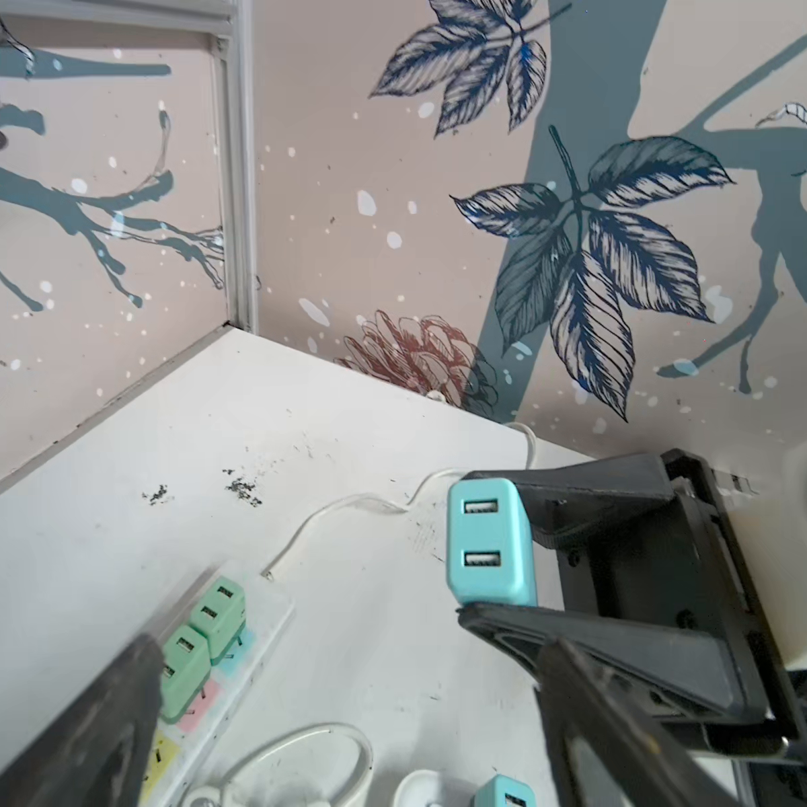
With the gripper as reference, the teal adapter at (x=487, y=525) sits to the right.
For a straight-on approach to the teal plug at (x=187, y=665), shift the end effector 11 cm left and 20 cm down.
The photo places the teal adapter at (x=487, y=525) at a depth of 16 cm.
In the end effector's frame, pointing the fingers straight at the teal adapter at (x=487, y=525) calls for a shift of 5 cm right and 2 cm down.
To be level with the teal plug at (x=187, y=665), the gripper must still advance 13 cm.
